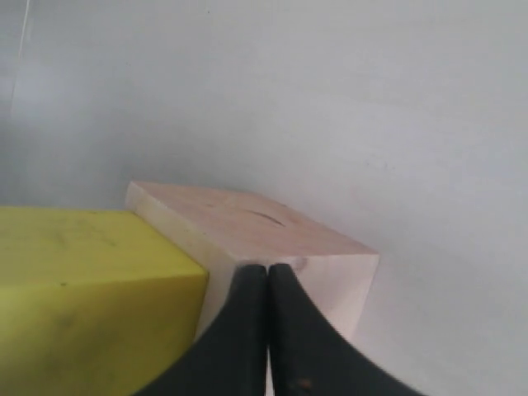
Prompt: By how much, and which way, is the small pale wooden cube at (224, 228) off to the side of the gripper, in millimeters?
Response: left 15

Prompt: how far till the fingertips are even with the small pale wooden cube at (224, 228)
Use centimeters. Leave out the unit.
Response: 2.6

